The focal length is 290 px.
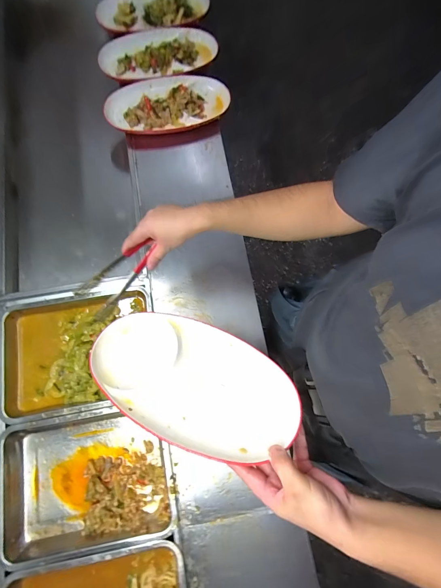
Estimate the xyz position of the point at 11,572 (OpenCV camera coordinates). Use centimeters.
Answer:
(-39.2, 52.1, 54.1)

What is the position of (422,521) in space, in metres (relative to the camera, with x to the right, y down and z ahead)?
(0.215, 0.242, 0.306)

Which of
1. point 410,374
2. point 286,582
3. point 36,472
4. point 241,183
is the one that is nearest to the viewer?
point 410,374

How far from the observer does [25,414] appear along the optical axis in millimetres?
634

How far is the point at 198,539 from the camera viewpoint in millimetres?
565

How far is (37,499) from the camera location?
61.1 centimetres

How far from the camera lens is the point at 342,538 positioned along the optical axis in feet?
1.01

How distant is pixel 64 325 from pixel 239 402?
1.604 feet

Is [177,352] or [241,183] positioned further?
[241,183]

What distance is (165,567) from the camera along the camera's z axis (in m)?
0.57

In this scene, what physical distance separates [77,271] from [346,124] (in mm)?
1676

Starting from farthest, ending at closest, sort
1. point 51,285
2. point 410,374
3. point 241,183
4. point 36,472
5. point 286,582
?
point 241,183
point 51,285
point 36,472
point 286,582
point 410,374

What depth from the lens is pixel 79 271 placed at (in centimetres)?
75.2

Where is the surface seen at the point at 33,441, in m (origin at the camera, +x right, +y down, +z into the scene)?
(-0.411, 0.325, 0.633)

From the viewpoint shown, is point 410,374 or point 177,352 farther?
point 177,352

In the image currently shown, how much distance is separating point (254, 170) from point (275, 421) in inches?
57.39

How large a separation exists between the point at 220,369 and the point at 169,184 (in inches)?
20.88

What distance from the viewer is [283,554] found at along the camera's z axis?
55.8 centimetres

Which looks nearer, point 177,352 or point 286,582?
point 177,352

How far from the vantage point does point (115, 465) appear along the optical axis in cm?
62.6

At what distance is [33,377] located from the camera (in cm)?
65.4

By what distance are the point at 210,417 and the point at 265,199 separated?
0.34 meters

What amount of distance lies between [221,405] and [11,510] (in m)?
0.54
